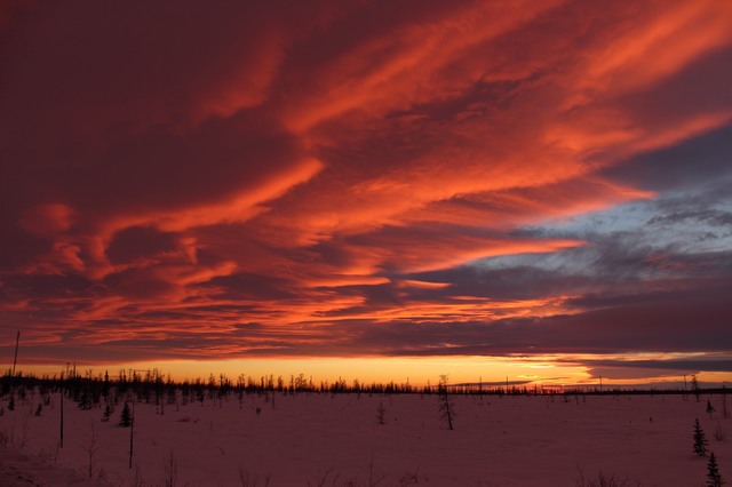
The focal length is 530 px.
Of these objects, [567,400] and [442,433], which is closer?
[442,433]

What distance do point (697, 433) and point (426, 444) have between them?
10013 mm

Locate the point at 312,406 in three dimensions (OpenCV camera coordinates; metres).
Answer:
(-3.96, 12.13, 39.41)

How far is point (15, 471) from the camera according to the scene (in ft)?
29.2

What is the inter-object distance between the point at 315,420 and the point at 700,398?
43125 mm

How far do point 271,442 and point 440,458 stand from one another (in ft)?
24.0

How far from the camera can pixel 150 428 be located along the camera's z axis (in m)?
24.6

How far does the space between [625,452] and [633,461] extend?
6.80ft

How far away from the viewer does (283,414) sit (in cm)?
3322

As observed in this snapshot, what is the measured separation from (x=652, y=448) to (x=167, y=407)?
27.9 m

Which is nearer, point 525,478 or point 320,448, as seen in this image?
point 525,478

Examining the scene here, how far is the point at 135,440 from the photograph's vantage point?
20.7 m

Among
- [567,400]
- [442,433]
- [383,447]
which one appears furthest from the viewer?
[567,400]

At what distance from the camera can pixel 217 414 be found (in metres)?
31.3

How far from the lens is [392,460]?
18594 mm

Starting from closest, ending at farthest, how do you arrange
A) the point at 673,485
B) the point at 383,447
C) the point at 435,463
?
the point at 673,485
the point at 435,463
the point at 383,447

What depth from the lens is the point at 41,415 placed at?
26.8 metres

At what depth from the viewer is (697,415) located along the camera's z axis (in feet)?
99.8

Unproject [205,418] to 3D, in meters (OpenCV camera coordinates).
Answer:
(-8.80, 9.61, 28.98)

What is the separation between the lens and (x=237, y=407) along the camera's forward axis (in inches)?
1435

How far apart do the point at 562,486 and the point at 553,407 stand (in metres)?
27.8

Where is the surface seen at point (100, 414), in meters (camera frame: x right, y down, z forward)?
(-14.59, 9.38, 29.05)
